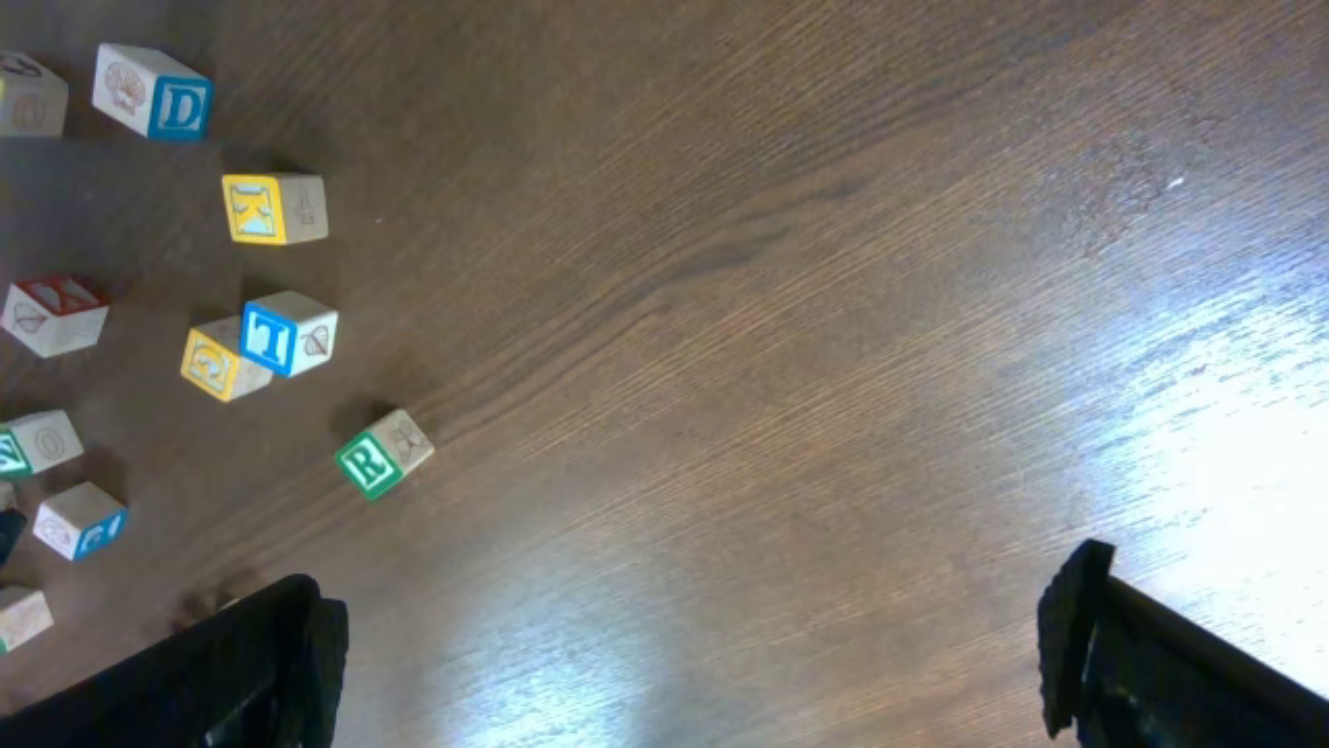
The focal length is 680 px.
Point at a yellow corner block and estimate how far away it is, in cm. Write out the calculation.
Position in the image: (252, 190)
Endpoints: (250, 176), (259, 244)
Size in pixels = sqrt((259 - 250)^2 + (244 - 176)^2) = 69 px
True size ≈ 3.1 cm
Distance from the camera = focal length * true size / size in pixels = 680 * 3.1 / 69 = 30.6 cm
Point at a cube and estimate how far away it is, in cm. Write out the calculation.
Position in the image: (385, 453)
Endpoints: (352, 479), (419, 426)
Size in pixels = sqrt((419 - 352)^2 + (479 - 426)^2) = 85 px
True size ≈ 4.2 cm
Distance from the camera = focal length * true size / size in pixels = 680 * 4.2 / 85 = 33.6 cm
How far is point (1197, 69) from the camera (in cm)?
23.9
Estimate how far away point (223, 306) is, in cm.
36.7
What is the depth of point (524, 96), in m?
0.295
